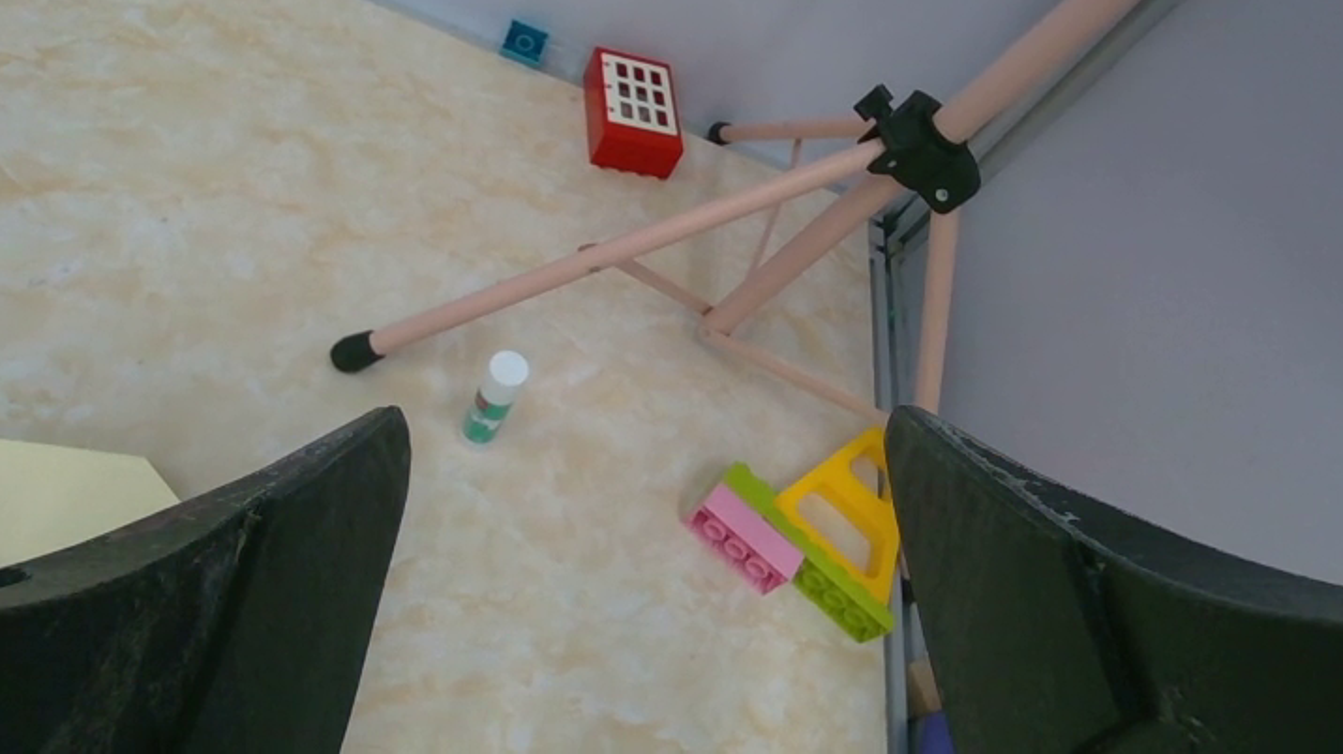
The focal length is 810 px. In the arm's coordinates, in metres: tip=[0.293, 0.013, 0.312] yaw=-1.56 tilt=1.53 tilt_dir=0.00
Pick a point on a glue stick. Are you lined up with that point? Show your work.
Glue stick: at (511, 368)
Spot straight below the gripper: (403, 723)
Offset right in the picture ≈ 0.011 m
Offset up in the picture ≈ 0.145 m
Picture right, in the arm's axes = (cos(yaw), sin(yaw)) = (cos(-1.56), sin(-1.56)) = (0.011, -1.000)
Picture up, in the arm's axes = (-sin(yaw), cos(yaw)) = (1.000, 0.011)
Move = offset right × picture right + offset up × picture up = 0.011 × (0.011, -1.000) + 0.145 × (1.000, 0.011) = (0.145, -0.009) m
Target = tip + move = (0.293, 0.013) + (0.145, -0.009) = (0.438, 0.004) m
Distance to move = √(0.145² + (-0.009)²) = 0.145 m
Lined up (within 0.02 m)? 0.145 ≥ 0.02, so no
